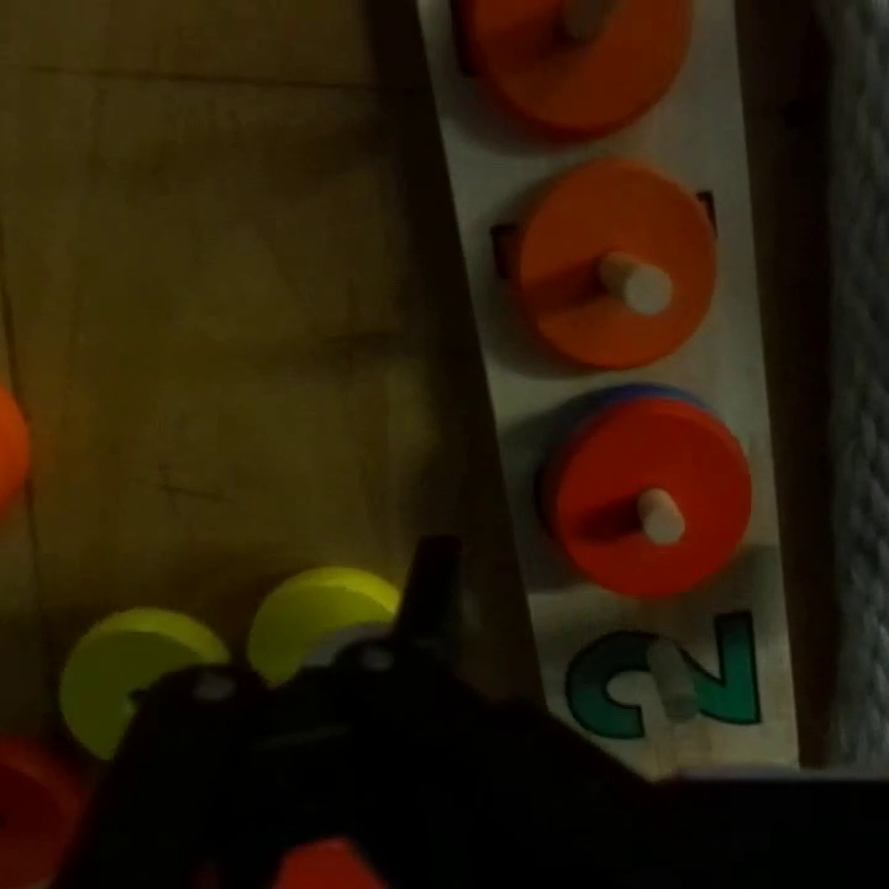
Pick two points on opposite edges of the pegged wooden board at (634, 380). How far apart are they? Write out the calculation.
Real size ~ 5.3 cm
Endpoints: (488, 394), (766, 369)
Size in pixels = sqrt((766 - 488)**2 + (394 - 369)**2) = 279 px
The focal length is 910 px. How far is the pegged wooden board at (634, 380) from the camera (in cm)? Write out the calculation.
Distance from the camera = focal length * real size / size in pixels = 910 * 5.3 / 279 = 17.3 cm
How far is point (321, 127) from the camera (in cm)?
16.7
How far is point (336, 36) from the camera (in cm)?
16.2
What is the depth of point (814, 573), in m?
0.197
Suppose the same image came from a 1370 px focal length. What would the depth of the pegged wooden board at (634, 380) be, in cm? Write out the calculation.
Distance from the camera = focal length * real size / size in pixels = 1370 * 5.3 / 279 = 26.0 cm
